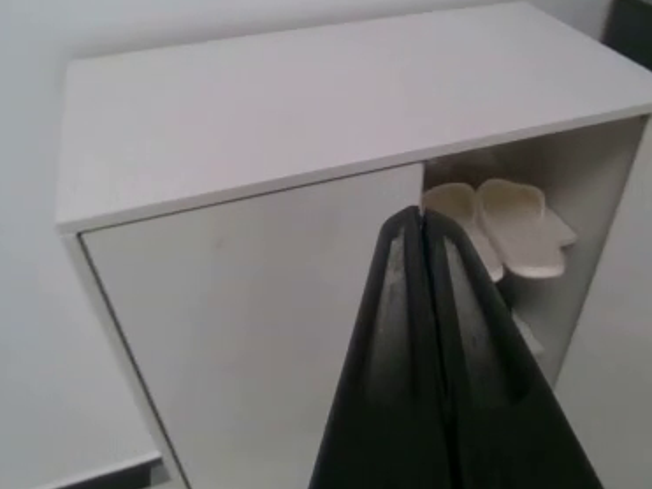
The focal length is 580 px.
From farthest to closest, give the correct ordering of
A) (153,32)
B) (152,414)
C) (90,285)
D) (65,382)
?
(65,382)
(153,32)
(152,414)
(90,285)

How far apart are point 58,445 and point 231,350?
566 millimetres

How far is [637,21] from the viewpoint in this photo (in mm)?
650

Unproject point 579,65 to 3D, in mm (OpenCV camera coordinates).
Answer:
(219, -154, 485)

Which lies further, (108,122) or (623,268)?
(623,268)

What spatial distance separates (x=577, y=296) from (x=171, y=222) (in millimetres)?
480

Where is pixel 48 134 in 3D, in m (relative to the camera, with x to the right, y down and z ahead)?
(-0.267, -0.106, 0.587)

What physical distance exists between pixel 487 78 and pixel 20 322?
0.60 meters

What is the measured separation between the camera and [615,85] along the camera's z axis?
1.483 feet

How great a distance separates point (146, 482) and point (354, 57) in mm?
793

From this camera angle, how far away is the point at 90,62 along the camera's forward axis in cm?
53.3

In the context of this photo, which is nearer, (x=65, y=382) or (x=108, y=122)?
(x=108, y=122)

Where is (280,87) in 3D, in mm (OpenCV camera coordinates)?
(-35, -124, 466)

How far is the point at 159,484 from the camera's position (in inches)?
38.56

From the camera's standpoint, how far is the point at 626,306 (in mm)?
589

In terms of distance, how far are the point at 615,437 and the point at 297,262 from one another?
546mm

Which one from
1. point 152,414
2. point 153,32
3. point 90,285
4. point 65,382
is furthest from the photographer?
point 65,382

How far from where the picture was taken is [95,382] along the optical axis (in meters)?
0.82

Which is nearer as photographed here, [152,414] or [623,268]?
[152,414]

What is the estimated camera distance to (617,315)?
1.971 ft

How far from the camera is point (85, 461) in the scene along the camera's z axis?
0.91 m

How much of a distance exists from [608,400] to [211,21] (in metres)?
0.62

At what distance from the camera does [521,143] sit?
2.280 feet
